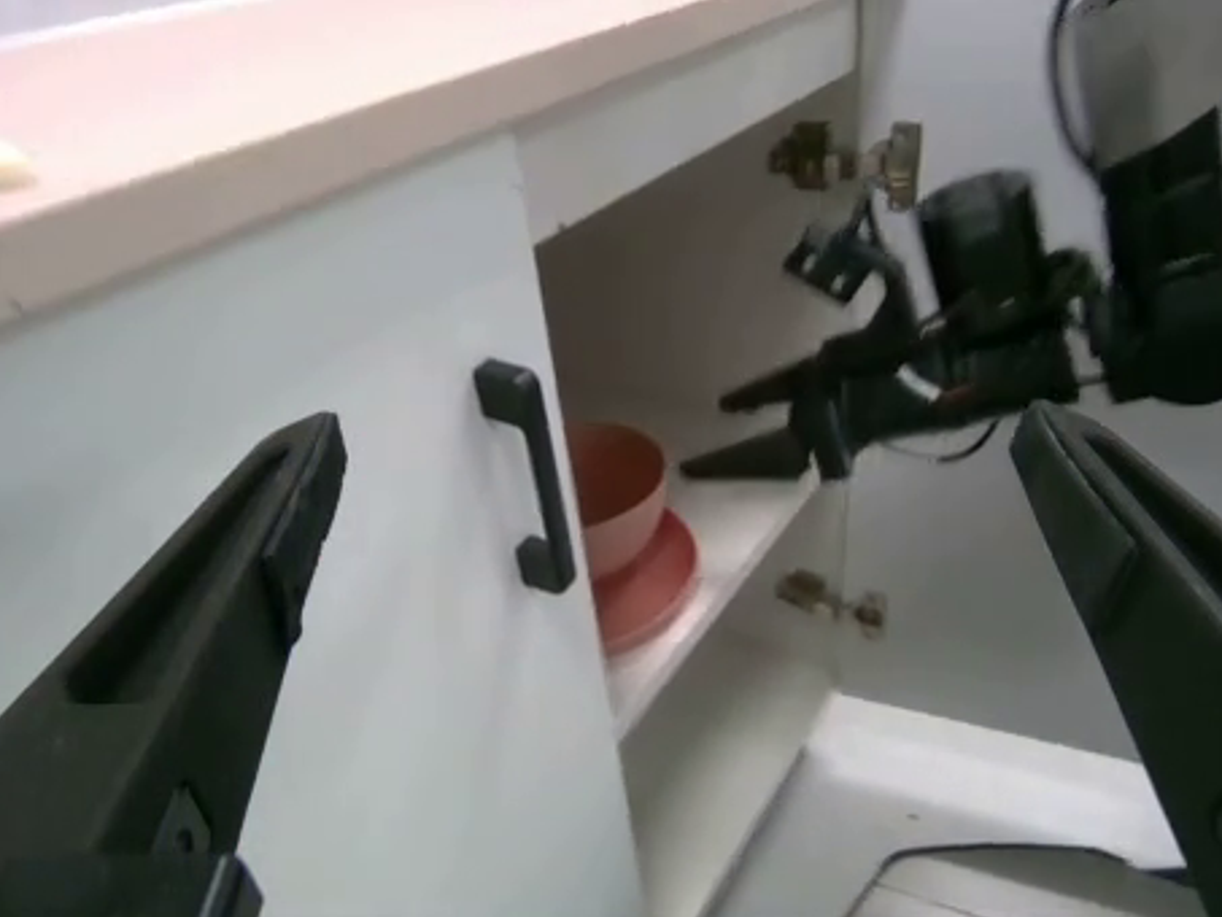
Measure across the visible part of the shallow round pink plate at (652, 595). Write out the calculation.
Real span ≈ 4.7 cm
Opposite edges: (626, 570), (675, 617)
Span in pixels = √((675 - 626)² + (617 - 570)²) = 68 px
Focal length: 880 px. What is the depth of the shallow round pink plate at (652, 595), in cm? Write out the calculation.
Depth = focal length · real span / span in pixels = 880 · 4.7 / 68 = 60.8 cm
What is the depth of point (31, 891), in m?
0.061
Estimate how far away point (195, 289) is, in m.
0.195
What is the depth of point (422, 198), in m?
0.250
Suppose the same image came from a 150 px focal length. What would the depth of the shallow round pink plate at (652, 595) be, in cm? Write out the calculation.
Depth = focal length · real span / span in pixels = 150 · 4.7 / 68 = 10.4 cm
